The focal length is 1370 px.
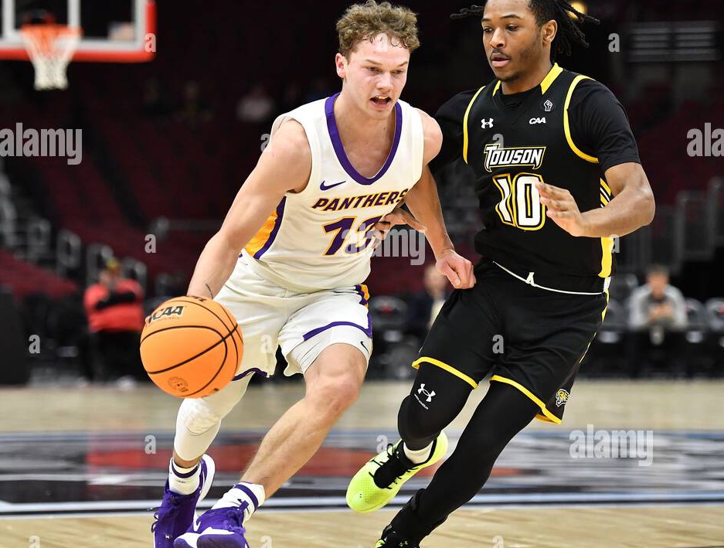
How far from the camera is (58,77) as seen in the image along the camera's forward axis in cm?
1748

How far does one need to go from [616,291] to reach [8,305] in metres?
8.60

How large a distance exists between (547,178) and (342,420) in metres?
7.60

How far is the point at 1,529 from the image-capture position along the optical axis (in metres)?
6.09

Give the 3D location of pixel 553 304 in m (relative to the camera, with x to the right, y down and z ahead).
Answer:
(0.71, 0.11, 5.08)

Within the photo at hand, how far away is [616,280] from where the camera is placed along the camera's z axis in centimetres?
2060

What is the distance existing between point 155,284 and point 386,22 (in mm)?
17248

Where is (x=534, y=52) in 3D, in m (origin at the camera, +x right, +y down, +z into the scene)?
(0.64, -0.82, 5.10)

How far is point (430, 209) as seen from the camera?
5466mm

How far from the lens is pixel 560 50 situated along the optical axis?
5.47 metres

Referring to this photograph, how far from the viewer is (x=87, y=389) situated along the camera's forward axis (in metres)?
17.3

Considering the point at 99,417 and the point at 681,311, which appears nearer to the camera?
the point at 99,417

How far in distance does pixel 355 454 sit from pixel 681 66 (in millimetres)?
20112

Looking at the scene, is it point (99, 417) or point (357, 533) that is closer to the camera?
point (357, 533)

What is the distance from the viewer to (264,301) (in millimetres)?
5319

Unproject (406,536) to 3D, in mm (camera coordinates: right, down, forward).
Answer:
(156, 932, 4861)

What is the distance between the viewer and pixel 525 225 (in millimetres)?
5082

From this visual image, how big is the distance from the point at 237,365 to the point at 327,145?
2.86 ft

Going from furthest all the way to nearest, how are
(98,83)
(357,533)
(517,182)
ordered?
1. (98,83)
2. (357,533)
3. (517,182)

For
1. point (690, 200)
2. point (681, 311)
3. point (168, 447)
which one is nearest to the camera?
point (168, 447)

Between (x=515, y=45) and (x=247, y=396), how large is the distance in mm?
11519

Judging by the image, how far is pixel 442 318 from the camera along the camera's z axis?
519cm

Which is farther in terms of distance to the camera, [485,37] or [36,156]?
[36,156]
